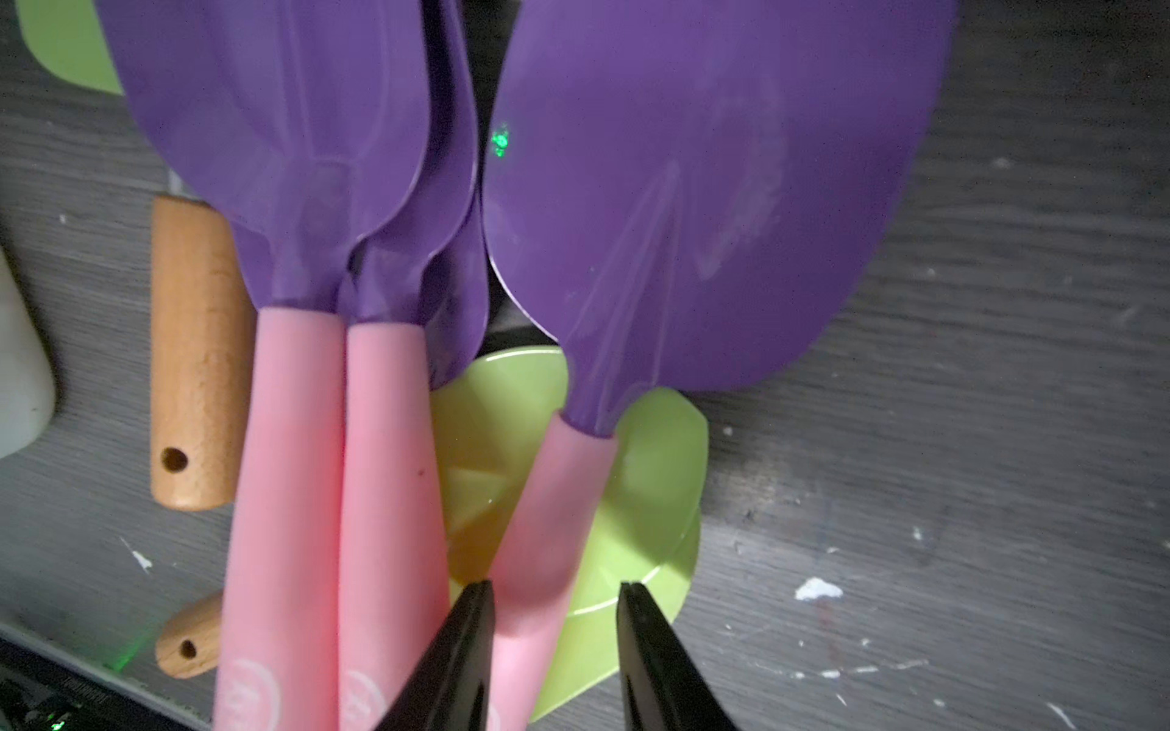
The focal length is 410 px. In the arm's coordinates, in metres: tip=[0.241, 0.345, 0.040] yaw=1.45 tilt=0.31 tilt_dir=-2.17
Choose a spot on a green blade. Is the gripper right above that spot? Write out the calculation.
Green blade: pixel (659, 480)
Going straight down, the gripper lands at: (567, 602)
Gap right in the picture ≈ 0.017 m
Gap up in the picture ≈ 0.022 m
Picture right, in the arm's axes = (cos(yaw), sin(yaw)) = (cos(1.45), sin(1.45)) = (0.121, 0.993)
Picture up, in the arm's axes = (-sin(yaw), cos(yaw)) = (-0.993, 0.121)
Move = gap right × picture right + gap up × picture up = 0.017 × (0.121, 0.993) + 0.022 × (-0.993, 0.121) = (-0.020, 0.020) m
Goal = tip + move = (0.241, 0.345) + (-0.020, 0.020) = (0.221, 0.365) m
Length of the move = √((-0.020)² + 0.020²) = 0.028 m
Lined up (within 0.02 m)? 0.028 ≥ 0.02, so no
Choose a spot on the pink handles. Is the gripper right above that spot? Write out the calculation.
Pink handles: pixel (278, 506)
Going straight down, the gripper lands at: (567, 602)
Gap right in the picture ≈ -0.058 m
Gap up in the picture ≈ 0.025 m
Picture right, in the arm's axes = (cos(yaw), sin(yaw)) = (cos(1.45), sin(1.45)) = (0.121, 0.993)
Picture up, in the arm's axes = (-sin(yaw), cos(yaw)) = (-0.993, 0.121)
Move = gap right × picture right + gap up × picture up = -0.058 × (0.121, 0.993) + 0.025 × (-0.993, 0.121) = (-0.032, -0.055) m
Goal = tip + move = (0.241, 0.345) + (-0.032, -0.055) = (0.209, 0.290) m
Length of the move = √((-0.032)² + (-0.055)²) = 0.064 m
Lined up (within 0.02 m)? 0.064 ≥ 0.02, so no
